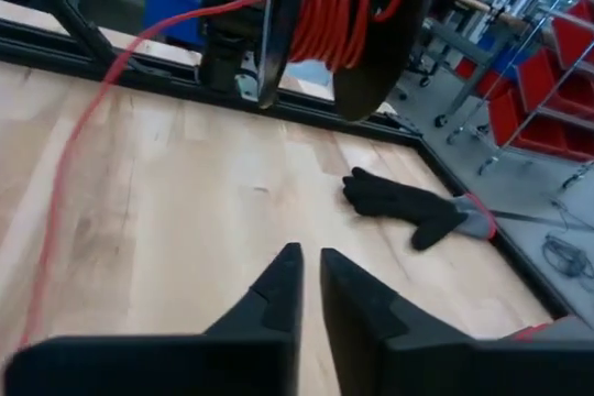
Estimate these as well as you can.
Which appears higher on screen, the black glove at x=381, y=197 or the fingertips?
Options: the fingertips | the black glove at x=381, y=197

the black glove at x=381, y=197

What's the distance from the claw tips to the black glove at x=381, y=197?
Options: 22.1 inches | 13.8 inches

13.8 inches

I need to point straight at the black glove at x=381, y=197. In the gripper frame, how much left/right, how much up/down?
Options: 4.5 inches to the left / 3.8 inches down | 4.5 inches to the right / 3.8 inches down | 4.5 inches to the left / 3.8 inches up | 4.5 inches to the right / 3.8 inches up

4.5 inches to the right / 3.8 inches down

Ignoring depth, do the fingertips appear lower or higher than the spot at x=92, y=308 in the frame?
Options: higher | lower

higher

